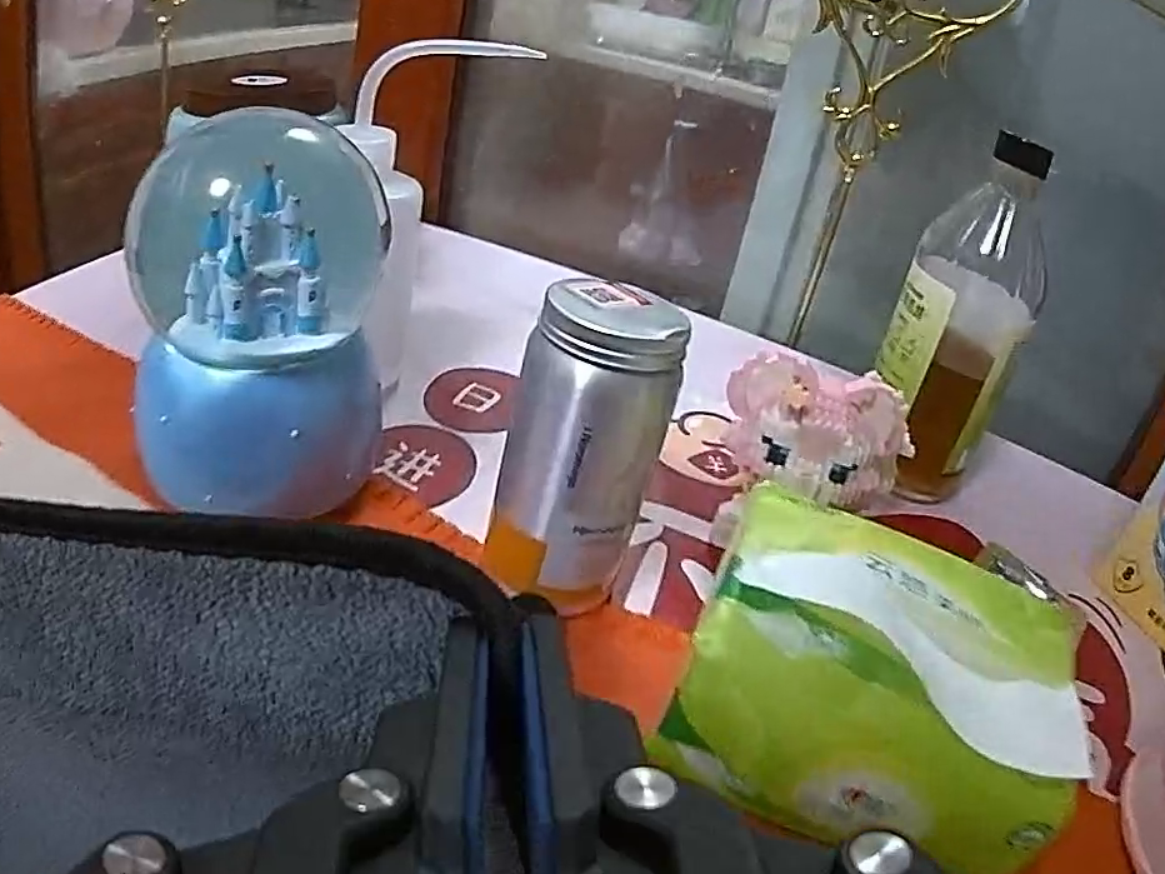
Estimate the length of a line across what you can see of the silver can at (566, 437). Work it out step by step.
Actual span ≈ 5.1 cm
Edges: (511, 419), (654, 466)
Apparent span = √((654 − 511)² + (466 − 419)²) = 151 px
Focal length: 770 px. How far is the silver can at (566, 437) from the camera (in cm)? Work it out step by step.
Distance from the camera = focal length × actual span ÷ apparent span = 770 × 5.1 ÷ 151 = 26.0 cm
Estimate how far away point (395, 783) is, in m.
0.07
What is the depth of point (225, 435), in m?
0.26
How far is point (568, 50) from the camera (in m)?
0.53
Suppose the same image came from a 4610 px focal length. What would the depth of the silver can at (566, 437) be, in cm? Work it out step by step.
Distance from the camera = focal length × actual span ÷ apparent span = 4610 × 5.1 ÷ 151 = 155.7 cm
